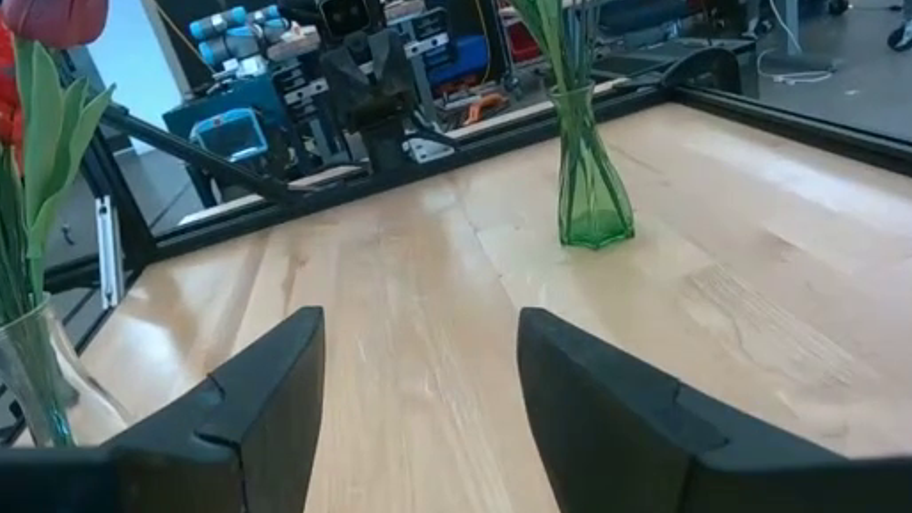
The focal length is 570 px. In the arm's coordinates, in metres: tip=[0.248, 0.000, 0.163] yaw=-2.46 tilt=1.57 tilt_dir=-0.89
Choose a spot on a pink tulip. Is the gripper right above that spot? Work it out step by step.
Pink tulip: at (55, 4)
Spot straight below the gripper: below the picture
Offset right in the picture ≈ -0.147 m
Offset up in the picture ≈ 0.221 m
Picture right, in the arm's axes = (cos(yaw), sin(yaw)) = (cos(-2.46), sin(-2.46)) = (-0.777, -0.630)
Picture up, in the arm's axes = (-sin(yaw), cos(yaw)) = (0.630, -0.777)
Move = offset right × picture right + offset up × picture up = -0.147 × (-0.777, -0.630) + 0.221 × (0.630, -0.777) = (0.253, -0.079) m
Goal = tip + move = (0.248, 0.000) + (0.253, -0.079) = (0.501, -0.079) m
Distance to move = √(0.253² + (-0.079)²) = 0.265 m
Lined up (within 0.02 m)? 0.265 ≥ 0.02, so no
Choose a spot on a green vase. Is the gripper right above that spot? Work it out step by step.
Green vase: at (595, 210)
Spot straight below the gripper: below the picture
Offset right in the picture ≈ 0.130 m
Offset up in the picture ≈ 0.346 m
Picture right, in the arm's axes = (cos(yaw), sin(yaw)) = (cos(-2.46), sin(-2.46)) = (-0.777, -0.630)
Picture up, in the arm's axes = (-sin(yaw), cos(yaw)) = (0.630, -0.777)
Move = offset right × picture right + offset up × picture up = 0.130 × (-0.777, -0.630) + 0.346 × (0.630, -0.777) = (0.117, -0.351) m
Goal = tip + move = (0.248, 0.000) + (0.117, -0.351) = (0.365, -0.351) m
Distance to move = √(0.117² + (-0.351)²) = 0.370 m
Lined up (within 0.02 m)? 0.370 ≥ 0.02, so no
